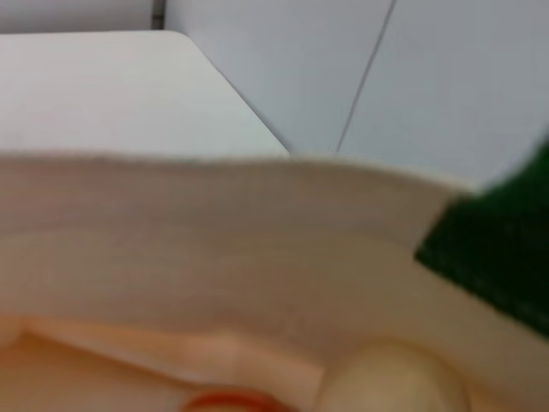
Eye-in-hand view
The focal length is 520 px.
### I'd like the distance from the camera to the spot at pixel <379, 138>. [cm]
42.4 cm

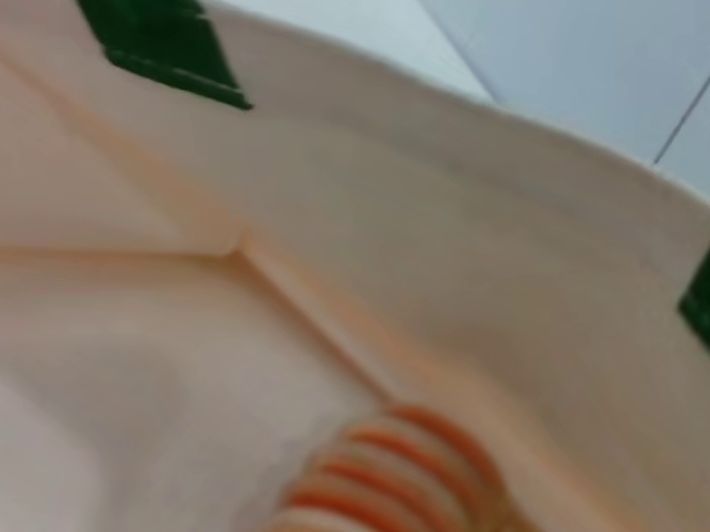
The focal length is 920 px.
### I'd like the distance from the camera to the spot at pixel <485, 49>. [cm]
58.8 cm

